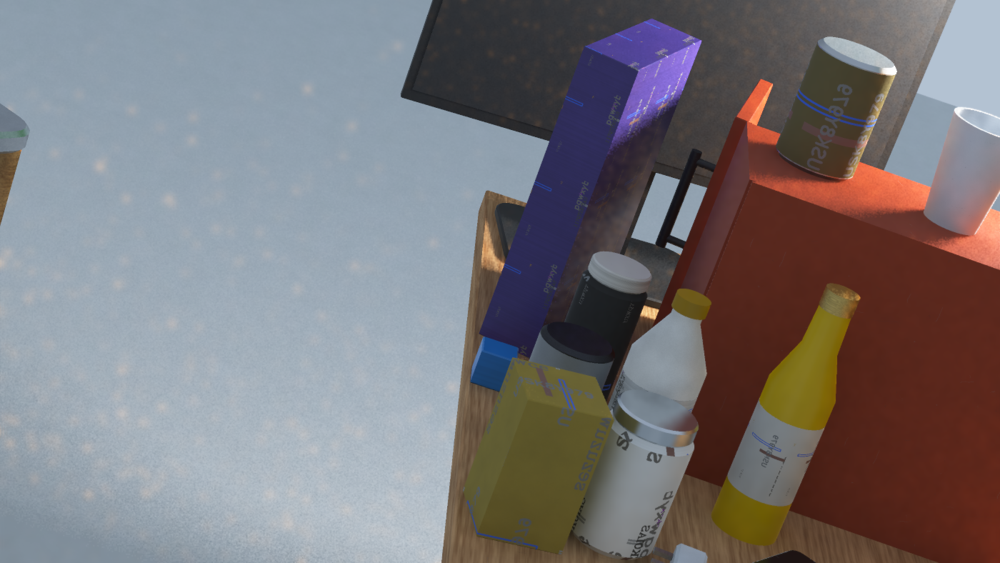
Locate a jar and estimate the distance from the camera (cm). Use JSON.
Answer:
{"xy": [636, 475], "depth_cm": 188.6}

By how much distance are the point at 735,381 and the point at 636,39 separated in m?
0.355

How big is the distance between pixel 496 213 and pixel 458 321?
1.509 m

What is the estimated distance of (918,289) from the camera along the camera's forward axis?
2.039 meters

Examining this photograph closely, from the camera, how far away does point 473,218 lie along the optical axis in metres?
4.547

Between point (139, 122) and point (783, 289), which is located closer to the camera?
point (783, 289)

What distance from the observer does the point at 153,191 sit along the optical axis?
413.1 cm

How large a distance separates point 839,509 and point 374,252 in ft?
7.156

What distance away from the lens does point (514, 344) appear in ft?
7.348

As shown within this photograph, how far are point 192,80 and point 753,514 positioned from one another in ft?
9.507

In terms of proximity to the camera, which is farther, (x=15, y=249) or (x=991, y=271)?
(x=15, y=249)

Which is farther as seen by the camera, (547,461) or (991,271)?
(991,271)

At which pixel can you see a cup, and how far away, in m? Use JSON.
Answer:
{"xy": [966, 173], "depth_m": 2.061}

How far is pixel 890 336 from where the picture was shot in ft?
6.745

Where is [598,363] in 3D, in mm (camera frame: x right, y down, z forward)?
(82, 68, 1966)

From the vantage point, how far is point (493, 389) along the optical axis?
84.33 inches

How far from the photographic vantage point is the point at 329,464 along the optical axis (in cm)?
341.4

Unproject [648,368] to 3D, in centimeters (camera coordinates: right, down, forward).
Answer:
(12.1, 7.1, 194.4)

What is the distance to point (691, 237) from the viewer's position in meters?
2.233
